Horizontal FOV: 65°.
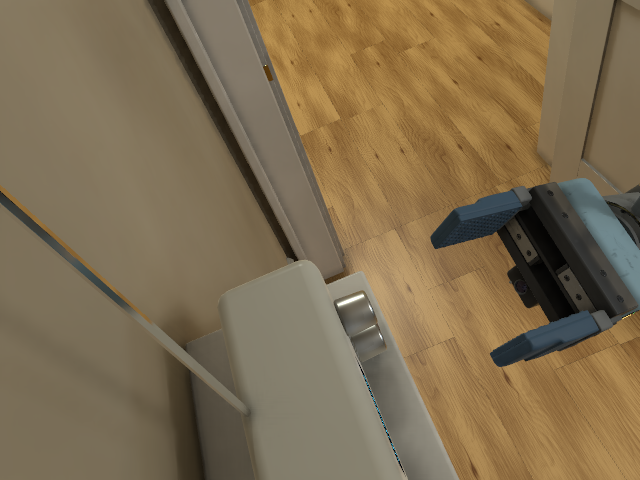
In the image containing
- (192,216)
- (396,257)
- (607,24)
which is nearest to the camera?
(192,216)

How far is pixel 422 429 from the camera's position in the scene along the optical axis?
311 millimetres

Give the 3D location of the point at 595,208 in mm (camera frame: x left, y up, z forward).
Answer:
(-185, 21, 340)

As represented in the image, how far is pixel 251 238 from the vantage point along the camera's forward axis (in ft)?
3.276

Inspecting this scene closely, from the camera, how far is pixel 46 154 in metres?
0.299

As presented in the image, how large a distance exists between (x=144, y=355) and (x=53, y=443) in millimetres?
114

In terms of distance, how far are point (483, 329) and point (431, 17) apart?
5.516 feet

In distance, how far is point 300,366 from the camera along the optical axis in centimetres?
25.7

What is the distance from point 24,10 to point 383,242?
1485 millimetres

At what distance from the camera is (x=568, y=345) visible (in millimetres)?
323

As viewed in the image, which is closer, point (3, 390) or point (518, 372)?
point (3, 390)

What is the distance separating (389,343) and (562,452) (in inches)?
45.48

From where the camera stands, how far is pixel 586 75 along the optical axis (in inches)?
51.30

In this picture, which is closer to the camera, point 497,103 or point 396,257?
point 396,257

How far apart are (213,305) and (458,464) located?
103.7cm

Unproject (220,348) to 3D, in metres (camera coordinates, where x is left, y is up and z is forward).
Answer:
(0.075, -0.082, 0.381)

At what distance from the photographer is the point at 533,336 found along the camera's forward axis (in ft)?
0.937

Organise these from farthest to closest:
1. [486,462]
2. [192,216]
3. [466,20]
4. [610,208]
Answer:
[466,20] > [486,462] > [192,216] > [610,208]

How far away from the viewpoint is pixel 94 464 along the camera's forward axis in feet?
0.733

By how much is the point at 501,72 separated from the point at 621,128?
94.5cm

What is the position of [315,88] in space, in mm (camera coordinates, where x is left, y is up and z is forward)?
(21, 713, 2386)

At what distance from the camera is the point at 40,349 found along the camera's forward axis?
0.219 metres

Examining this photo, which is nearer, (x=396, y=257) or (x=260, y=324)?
(x=260, y=324)
